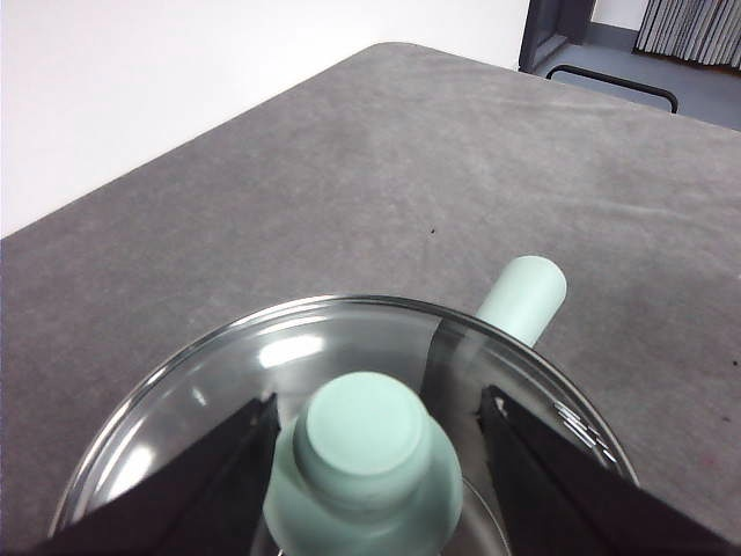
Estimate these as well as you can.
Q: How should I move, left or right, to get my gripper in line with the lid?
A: left
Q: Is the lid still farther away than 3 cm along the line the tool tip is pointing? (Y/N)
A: Y.
